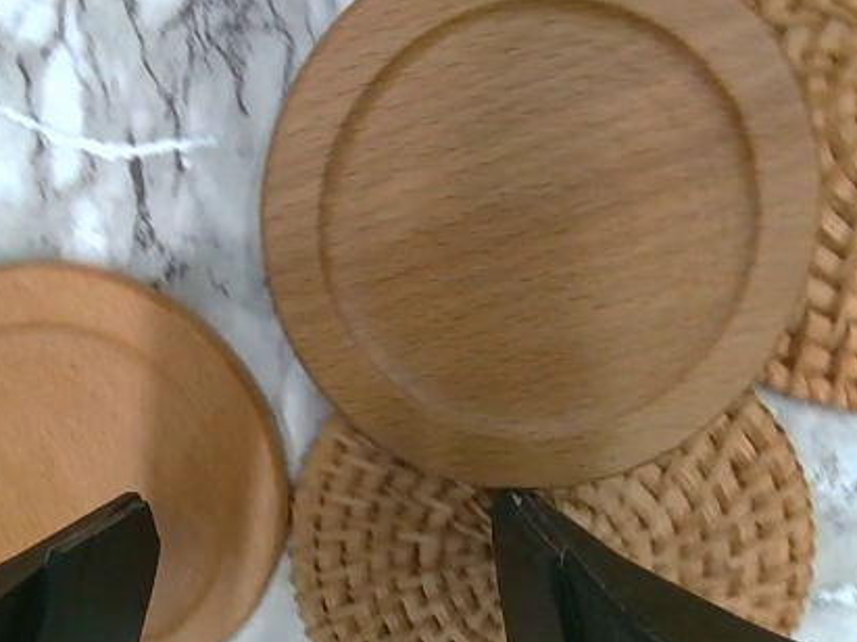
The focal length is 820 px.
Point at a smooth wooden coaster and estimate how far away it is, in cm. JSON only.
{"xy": [543, 188], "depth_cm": 13.2}
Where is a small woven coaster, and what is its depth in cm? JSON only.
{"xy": [393, 555], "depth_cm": 15.8}
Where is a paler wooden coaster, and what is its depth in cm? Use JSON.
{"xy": [46, 388], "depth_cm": 15.5}
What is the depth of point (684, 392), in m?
0.137
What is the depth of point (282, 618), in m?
0.170
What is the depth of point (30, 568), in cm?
10.3
